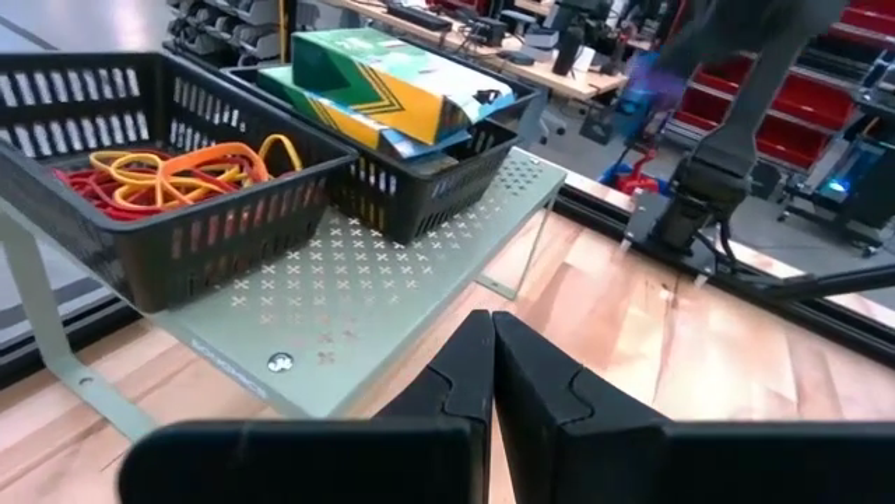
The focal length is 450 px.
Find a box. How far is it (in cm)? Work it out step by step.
Position in the image: (421, 93)
Edges: (293, 42), (481, 119)
Size in the image = √((481 − 293)² + (119 − 42)²) = 203 px
True size ≈ 11.2 cm
Depth = focal length × true size / size in the image = 450 × 11.2 / 203 = 24.8 cm
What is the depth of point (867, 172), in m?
3.15
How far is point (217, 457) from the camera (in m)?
0.04
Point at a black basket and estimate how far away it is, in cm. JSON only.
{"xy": [86, 102], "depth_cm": 23.5}
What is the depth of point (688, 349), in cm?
48.9
